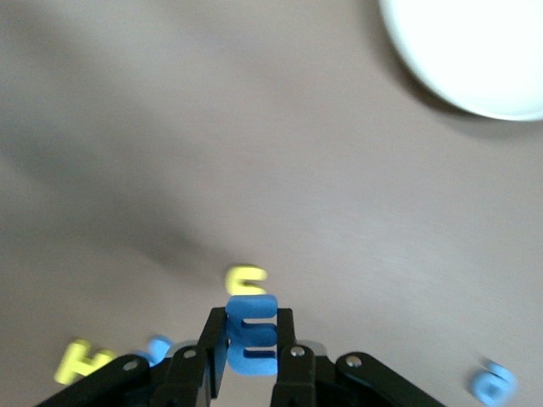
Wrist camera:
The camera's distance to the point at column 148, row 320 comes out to 0.248 m.
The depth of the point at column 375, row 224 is 0.260 m.
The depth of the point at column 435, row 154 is 0.262 m.
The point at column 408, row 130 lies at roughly 0.259 m from the camera.
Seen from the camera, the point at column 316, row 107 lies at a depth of 0.253 m.
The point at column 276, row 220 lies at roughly 0.253 m from the camera.
